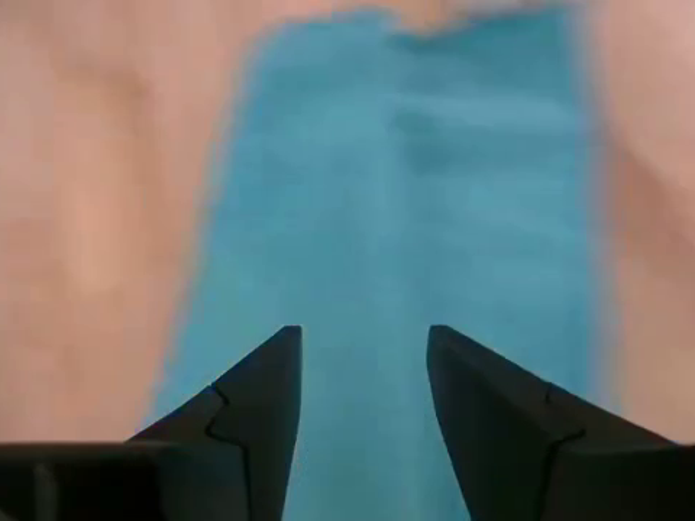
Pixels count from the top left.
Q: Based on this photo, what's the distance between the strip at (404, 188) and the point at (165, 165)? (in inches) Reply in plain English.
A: The point at (165, 165) lies at a distance from the strip at (404, 188) of about 4.5 inches.
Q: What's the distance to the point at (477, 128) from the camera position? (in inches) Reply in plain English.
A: The point at (477, 128) appears at a camera distance of 7.9 inches.
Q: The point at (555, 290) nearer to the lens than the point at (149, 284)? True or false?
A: true
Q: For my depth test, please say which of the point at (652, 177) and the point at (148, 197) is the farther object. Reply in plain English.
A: Between the point at (652, 177) and the point at (148, 197), the object deeper in the scene is the point at (148, 197).
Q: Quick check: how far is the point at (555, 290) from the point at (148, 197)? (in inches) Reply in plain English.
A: distance from the point at (555, 290) to the point at (148, 197) is roughly 7.0 inches
